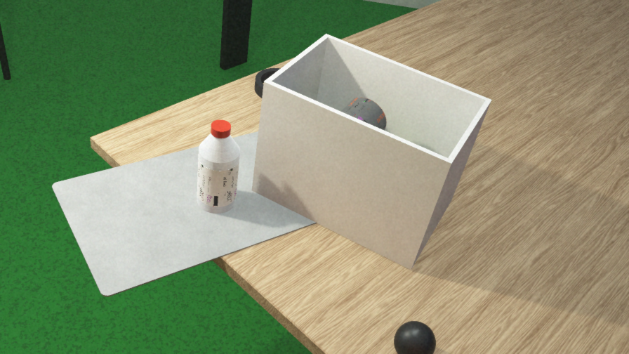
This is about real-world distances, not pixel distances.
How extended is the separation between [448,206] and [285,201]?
0.300 m

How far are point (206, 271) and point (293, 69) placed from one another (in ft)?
3.748

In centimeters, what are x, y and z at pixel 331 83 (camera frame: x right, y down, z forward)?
(3.1, -16.7, 110.4)

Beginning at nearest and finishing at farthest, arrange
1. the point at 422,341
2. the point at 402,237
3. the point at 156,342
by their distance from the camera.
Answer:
1. the point at 422,341
2. the point at 402,237
3. the point at 156,342

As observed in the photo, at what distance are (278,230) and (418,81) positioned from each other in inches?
13.18

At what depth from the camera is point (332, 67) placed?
108.6 cm

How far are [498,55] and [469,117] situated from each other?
2.166ft

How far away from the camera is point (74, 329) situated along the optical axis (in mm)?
1750

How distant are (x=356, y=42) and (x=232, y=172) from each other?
0.689 meters

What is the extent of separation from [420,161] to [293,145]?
0.209 meters

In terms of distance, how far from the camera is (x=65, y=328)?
1748 mm

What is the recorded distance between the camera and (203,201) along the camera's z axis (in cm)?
99.9

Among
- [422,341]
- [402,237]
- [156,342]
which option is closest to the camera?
[422,341]

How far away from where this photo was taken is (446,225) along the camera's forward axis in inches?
42.32

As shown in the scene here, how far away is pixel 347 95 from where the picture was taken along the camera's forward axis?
43.41 inches

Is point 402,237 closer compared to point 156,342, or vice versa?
point 402,237

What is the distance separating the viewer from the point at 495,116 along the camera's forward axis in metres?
1.365

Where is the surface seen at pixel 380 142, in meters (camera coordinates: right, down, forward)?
(0.093, -0.048, 0.879)

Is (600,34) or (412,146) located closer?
(412,146)

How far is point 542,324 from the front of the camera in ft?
3.087

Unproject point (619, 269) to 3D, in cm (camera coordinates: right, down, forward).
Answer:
(51.9, 15.7, 105.7)

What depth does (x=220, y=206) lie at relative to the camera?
100.2cm
